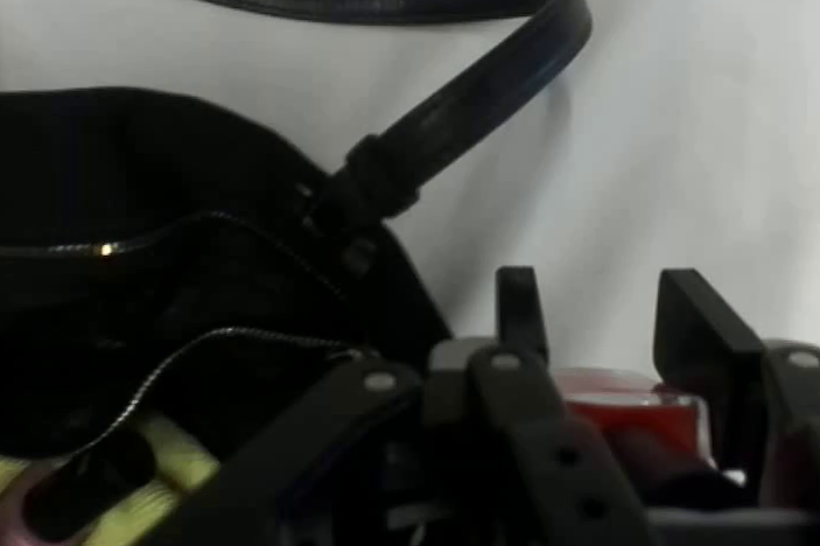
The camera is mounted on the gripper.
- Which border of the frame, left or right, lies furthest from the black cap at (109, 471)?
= right
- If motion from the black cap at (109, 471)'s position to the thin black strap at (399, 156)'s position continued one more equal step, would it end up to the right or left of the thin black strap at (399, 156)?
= right
